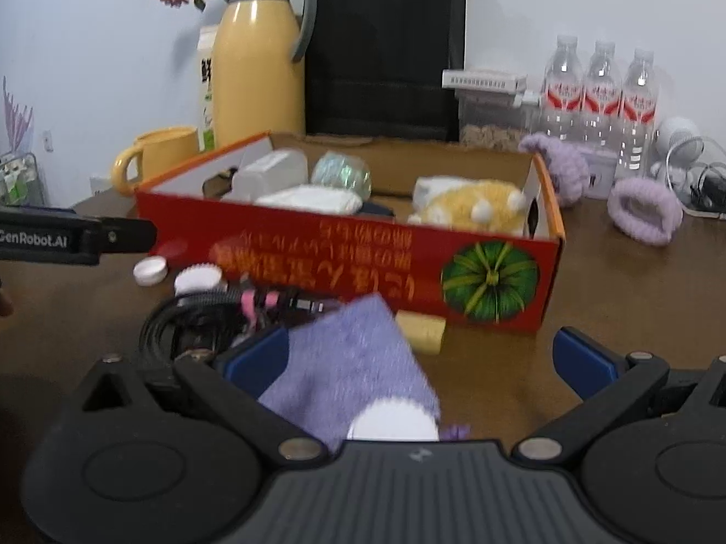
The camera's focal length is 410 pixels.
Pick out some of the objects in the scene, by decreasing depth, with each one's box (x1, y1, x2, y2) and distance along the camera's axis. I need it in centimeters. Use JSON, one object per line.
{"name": "clear plastic water bottle", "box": [542, 35, 583, 140], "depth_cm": 56.9}
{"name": "clear plastic water bottle", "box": [582, 41, 622, 148], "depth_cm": 55.3}
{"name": "clear plastic water bottle", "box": [616, 49, 658, 178], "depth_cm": 53.8}
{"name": "yellow mug", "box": [111, 126, 200, 196], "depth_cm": 43.6}
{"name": "yellow plush toy", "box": [408, 180, 528, 236], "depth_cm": 30.5}
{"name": "white bottle cap", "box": [133, 256, 167, 287], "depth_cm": 27.7}
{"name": "white bottle cap", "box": [175, 264, 223, 295], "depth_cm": 26.4}
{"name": "red cardboard box", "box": [137, 134, 565, 332], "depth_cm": 24.1}
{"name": "yellow wooden block", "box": [396, 310, 446, 355], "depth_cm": 23.7}
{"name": "purple cloth", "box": [258, 294, 440, 451], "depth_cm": 21.0}

